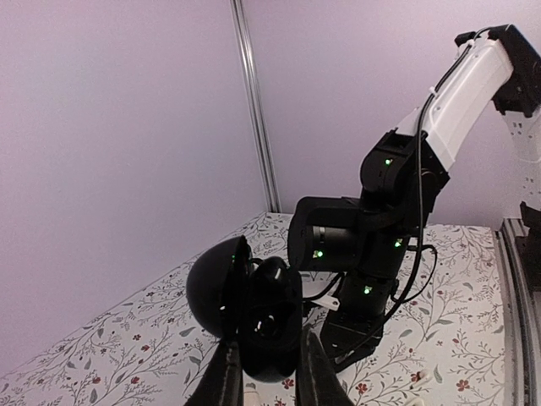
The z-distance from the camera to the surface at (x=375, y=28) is 62 cm.
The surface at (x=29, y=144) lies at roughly 40 cm from the camera.
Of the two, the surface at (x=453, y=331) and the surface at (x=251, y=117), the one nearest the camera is the surface at (x=453, y=331).
